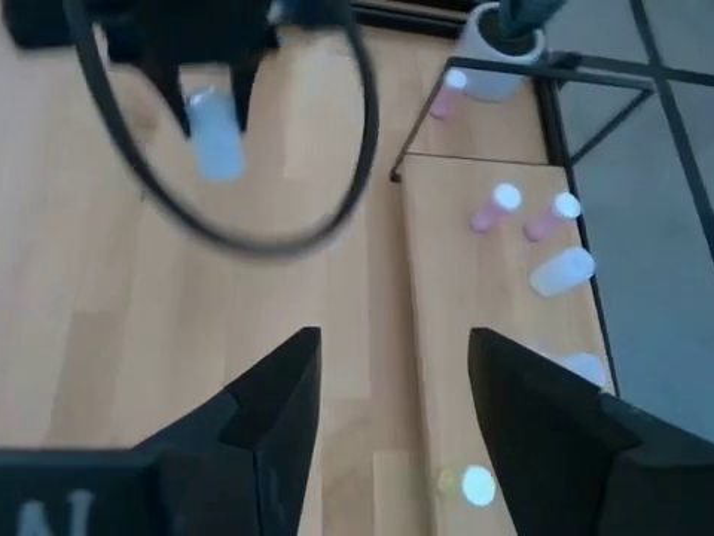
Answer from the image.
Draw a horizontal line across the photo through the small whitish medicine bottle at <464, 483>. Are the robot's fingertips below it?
No.

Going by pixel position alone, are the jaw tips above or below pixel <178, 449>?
Above.

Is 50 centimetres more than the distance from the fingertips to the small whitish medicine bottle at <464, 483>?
Yes.

